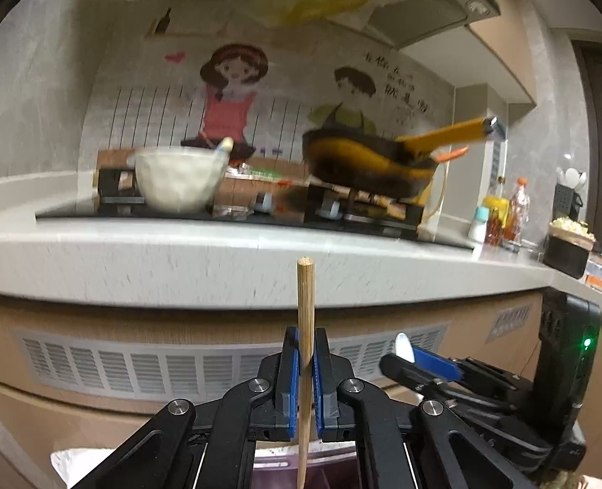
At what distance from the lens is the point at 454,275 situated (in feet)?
0.905

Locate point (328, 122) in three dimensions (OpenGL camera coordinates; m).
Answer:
(0.088, 0.396, -0.771)

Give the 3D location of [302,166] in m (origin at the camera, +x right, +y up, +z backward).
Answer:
(0.006, 0.243, -0.786)

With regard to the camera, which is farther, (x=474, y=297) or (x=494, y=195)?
(x=494, y=195)

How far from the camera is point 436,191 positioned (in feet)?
3.015

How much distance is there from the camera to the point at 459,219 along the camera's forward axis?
3.004 ft

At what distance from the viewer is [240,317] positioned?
0.733 ft

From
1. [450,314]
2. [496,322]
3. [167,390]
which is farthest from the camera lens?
[496,322]

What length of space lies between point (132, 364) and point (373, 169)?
45.2 cm

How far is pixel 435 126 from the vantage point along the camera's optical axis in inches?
35.84

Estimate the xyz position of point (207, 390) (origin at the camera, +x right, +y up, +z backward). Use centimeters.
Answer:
(-10.0, -15.2, -22.9)

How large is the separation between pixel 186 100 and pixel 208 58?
0.152 meters

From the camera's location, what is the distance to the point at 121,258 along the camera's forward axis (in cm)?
15.2

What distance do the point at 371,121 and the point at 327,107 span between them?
0.169 meters

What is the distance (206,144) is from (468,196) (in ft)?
3.168

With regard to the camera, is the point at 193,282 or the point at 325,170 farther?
the point at 325,170

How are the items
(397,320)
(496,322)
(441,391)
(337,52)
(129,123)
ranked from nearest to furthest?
(441,391), (397,320), (496,322), (129,123), (337,52)

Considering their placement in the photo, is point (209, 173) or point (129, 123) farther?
point (129, 123)

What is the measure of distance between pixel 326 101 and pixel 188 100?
42.6 cm

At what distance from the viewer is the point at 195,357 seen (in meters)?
0.216

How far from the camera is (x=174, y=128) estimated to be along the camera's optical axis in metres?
0.626

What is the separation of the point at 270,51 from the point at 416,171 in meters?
0.599

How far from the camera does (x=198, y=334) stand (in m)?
0.213
